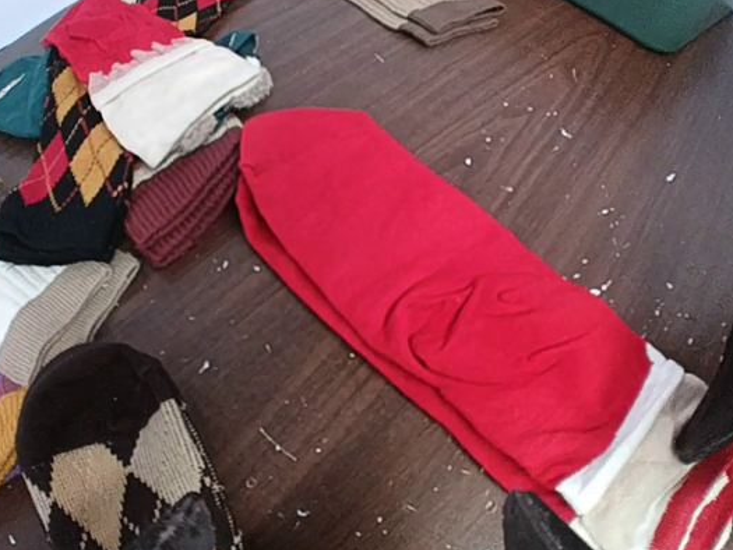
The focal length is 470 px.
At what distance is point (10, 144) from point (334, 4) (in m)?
0.256

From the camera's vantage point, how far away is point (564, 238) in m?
0.209

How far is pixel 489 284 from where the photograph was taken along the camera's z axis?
18.8 cm

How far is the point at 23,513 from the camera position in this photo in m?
0.145

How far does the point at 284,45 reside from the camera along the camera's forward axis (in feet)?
0.939

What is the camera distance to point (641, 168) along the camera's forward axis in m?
0.233

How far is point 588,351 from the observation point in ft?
0.568

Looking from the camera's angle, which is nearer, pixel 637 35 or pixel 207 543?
pixel 207 543

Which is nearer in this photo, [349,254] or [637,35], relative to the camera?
[349,254]

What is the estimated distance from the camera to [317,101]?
0.255m

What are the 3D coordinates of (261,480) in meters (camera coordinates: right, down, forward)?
(-0.038, 0.076, 0.159)

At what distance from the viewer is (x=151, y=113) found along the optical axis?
210 mm

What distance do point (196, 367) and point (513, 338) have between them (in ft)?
0.416

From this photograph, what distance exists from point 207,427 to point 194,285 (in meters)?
0.064

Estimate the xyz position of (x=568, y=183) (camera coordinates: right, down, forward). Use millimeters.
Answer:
(105, -47, 225)

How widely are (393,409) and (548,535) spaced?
10.4 centimetres

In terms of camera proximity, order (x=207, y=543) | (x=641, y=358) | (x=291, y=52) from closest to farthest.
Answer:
(x=207, y=543)
(x=641, y=358)
(x=291, y=52)

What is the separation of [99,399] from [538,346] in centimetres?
17.1

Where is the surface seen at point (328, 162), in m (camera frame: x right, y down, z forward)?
(-0.017, -0.052, 0.213)

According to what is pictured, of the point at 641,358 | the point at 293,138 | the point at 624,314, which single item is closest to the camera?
the point at 641,358

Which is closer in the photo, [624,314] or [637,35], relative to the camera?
[624,314]

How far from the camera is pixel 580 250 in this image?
205 mm
